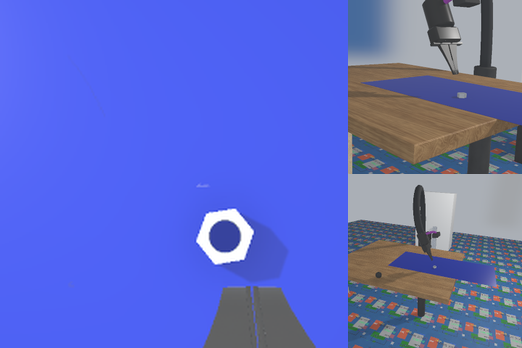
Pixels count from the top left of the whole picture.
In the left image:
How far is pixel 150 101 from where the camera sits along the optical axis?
0.218 metres

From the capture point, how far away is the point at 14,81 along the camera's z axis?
22.5 centimetres

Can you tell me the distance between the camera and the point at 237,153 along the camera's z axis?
0.696ft

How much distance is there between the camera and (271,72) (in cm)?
21.5
